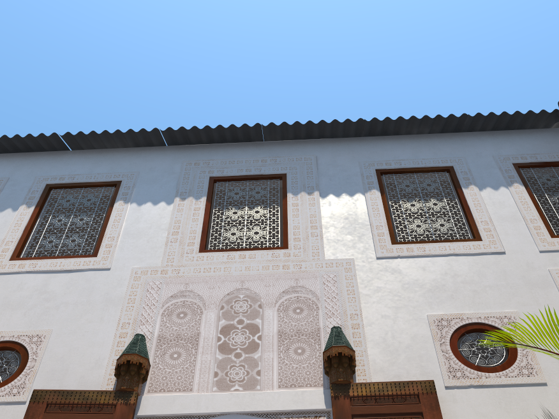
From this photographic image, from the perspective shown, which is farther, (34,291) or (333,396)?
(34,291)

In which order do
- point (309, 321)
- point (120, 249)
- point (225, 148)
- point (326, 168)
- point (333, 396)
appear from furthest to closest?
point (225, 148) > point (326, 168) > point (120, 249) > point (309, 321) > point (333, 396)

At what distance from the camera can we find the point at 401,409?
2829 millimetres

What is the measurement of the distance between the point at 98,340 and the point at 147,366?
1.50 ft

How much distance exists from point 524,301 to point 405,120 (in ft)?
6.98

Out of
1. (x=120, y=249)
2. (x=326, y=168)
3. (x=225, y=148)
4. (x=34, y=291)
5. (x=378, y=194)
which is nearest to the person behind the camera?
(x=34, y=291)

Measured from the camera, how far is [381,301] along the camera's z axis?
141 inches

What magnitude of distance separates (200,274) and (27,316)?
3.79 ft

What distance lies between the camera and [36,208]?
460 cm

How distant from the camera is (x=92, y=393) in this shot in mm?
2992

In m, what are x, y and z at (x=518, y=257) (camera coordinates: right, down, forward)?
(1.65, 0.33, 3.83)

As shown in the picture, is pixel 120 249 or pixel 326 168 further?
pixel 326 168

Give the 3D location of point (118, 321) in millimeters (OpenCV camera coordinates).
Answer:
(-1036, 714, 3535)

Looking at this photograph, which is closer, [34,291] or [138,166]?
[34,291]

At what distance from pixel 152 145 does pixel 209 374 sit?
2.83 m

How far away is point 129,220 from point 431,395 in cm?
266

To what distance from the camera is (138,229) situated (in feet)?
14.1

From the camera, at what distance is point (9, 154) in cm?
530

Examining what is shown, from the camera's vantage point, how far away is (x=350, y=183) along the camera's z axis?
464 centimetres

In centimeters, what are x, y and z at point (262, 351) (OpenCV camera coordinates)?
(-10, 84, 328)

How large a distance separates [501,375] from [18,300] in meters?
3.12

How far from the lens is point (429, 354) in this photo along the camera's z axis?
3.20m

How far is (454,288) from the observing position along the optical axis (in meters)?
3.63
